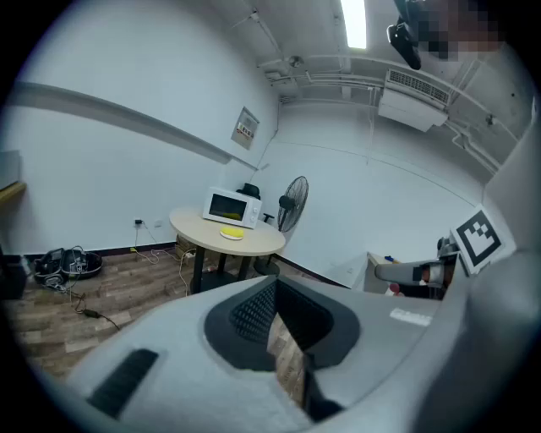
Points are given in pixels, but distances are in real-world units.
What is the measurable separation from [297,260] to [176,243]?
1.904 metres

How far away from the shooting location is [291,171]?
2174 millimetres

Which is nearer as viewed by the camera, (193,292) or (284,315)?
(284,315)

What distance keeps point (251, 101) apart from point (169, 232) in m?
2.274

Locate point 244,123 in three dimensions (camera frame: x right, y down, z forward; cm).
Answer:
(-44.0, -143.6, 171.8)

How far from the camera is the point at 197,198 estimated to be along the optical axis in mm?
1657

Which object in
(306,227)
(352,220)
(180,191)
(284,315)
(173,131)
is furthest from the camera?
(306,227)

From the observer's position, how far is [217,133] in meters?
1.410

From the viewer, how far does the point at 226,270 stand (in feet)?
4.994

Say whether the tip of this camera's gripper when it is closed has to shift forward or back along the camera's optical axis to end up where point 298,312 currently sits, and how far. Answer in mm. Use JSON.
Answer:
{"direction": "back", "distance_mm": 34}

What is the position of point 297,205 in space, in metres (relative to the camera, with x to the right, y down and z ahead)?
(0.320, -0.120, 1.670)

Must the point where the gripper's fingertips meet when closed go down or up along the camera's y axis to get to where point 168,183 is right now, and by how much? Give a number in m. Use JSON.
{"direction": "up", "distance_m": 0.423}

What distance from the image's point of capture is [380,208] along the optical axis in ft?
5.174

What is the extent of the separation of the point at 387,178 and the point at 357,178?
49.1 cm

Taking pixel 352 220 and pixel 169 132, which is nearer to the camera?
pixel 169 132

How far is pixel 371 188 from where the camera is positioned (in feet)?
5.353

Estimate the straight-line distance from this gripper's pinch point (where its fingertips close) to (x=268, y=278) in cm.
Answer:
1.5

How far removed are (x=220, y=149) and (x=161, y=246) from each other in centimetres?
152.2

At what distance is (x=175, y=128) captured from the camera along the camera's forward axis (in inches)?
39.42

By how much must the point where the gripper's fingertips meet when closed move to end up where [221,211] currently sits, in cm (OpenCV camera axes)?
(-42.0, -8.5, 86.1)

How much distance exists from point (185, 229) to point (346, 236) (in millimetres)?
2005

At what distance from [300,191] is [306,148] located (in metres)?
0.989

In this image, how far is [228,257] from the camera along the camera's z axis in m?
1.816

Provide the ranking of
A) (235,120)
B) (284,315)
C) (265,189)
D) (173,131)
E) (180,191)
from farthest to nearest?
1. (265,189)
2. (235,120)
3. (180,191)
4. (173,131)
5. (284,315)

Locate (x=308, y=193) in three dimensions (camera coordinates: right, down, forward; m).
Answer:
(0.591, -0.358, 2.039)

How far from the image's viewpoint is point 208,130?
129.1 cm

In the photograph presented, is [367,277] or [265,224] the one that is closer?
[265,224]
